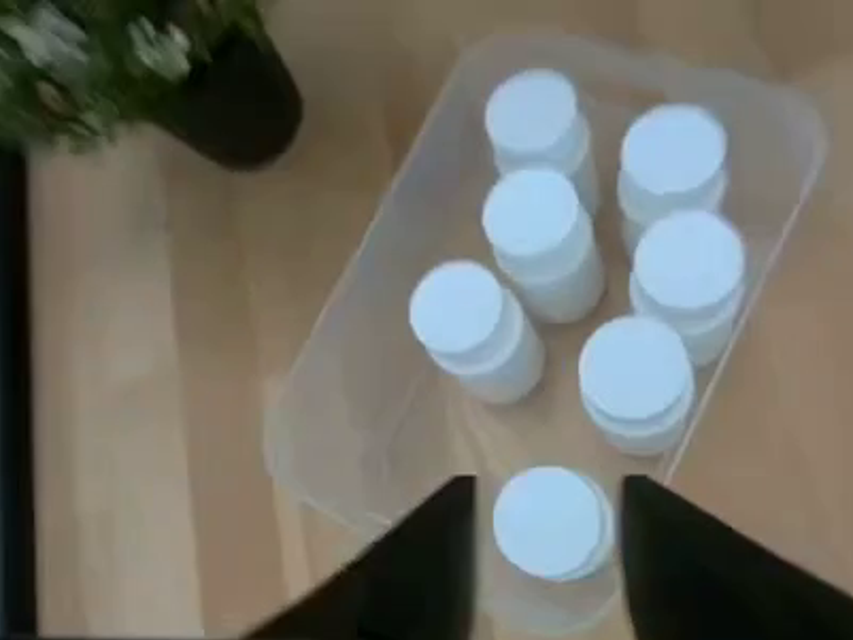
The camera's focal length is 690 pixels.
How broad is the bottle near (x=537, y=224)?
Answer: roughly 3.8 centimeters
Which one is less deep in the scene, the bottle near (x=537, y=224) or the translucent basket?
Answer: the bottle
